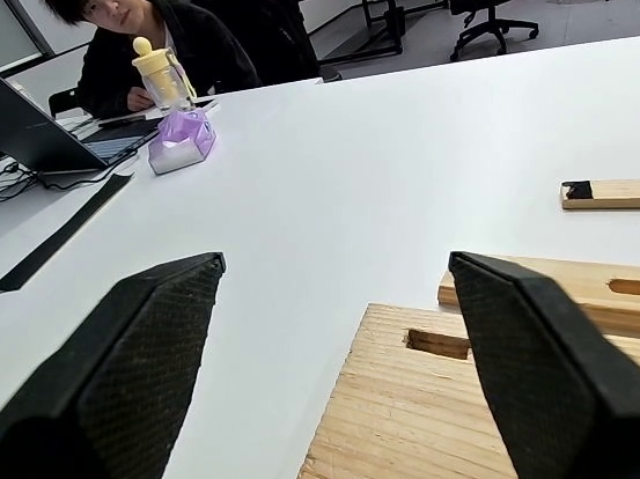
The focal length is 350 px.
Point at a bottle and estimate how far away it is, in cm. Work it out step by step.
Location: (167, 82)
Edges: (143, 84), (180, 64)
Size in pixels = √((180 − 143)² + (84 − 64)²) = 42 px
Real size ≈ 8.7 cm
Depth = focal length × real size / size in pixels = 350 × 8.7 / 42 = 72.5 cm
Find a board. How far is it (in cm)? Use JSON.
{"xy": [409, 426], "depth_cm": 17.5}
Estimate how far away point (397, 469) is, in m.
0.163
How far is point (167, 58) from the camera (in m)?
0.736
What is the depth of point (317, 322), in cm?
27.1
